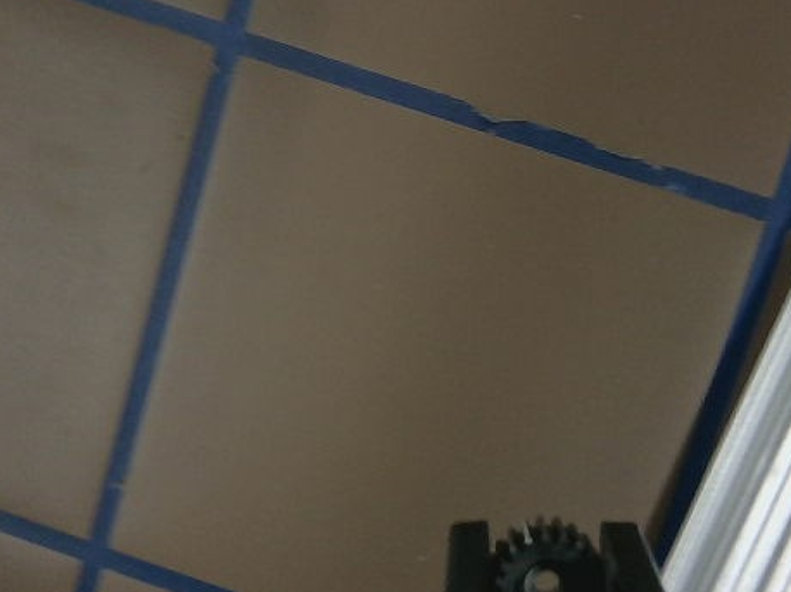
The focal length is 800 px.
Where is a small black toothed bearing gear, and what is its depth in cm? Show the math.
Position in the image: (548, 580)
Edge pixels: (494, 582), (601, 582)
Size in pixels = 601 - 494 = 107 px
Actual size ≈ 1.8 cm
Distance from the camera = focal length · actual size / size in pixels = 800 · 1.8 / 107 = 13.5 cm
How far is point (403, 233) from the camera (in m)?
0.341
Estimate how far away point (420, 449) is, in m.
0.351
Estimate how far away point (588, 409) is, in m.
0.343
